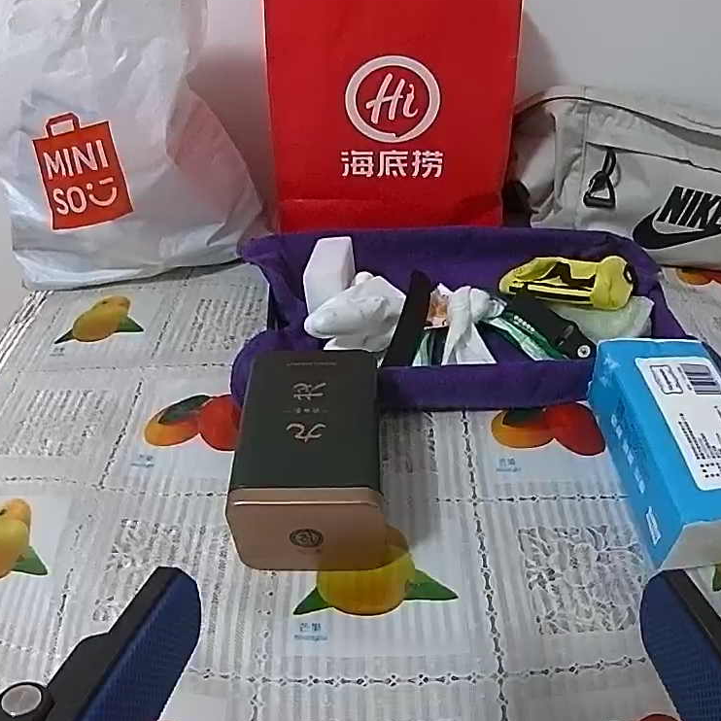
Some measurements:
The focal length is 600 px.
**which way does the blue tissue pack need to move to get to the red paper bag seen at (x=393, y=107)? left or right? Return JSON.**
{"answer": "left"}

**Which side is the grey Nike bag seen at (x=665, y=185) on compared to the white Miniso bag seen at (x=101, y=126) in the image, right or left? Return JSON.**
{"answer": "right"}

**From where the camera sits, is the grey Nike bag seen at (x=665, y=185) farther or closer than the fruit-patterned cloth seen at (x=393, y=709)? Return JSON.**
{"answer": "farther"}

**Is the dark green box seen at (x=310, y=457) over 20 cm across? Return JSON.**
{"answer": false}

**Which way across the photo must the white Miniso bag seen at (x=101, y=126) be dragged so that it reaches the purple fabric tray seen at (x=325, y=253)? Answer right or left. Return JSON.**
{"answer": "right"}

